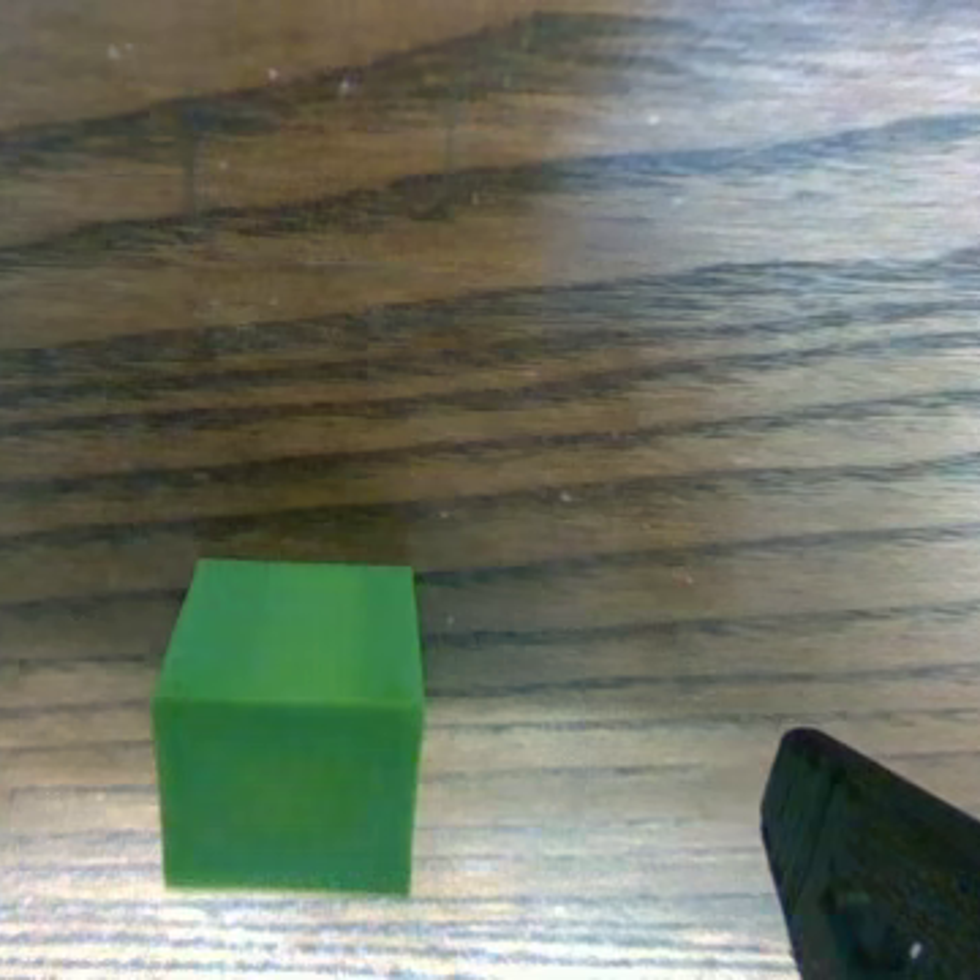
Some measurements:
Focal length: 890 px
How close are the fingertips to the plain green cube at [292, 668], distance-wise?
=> 19 mm
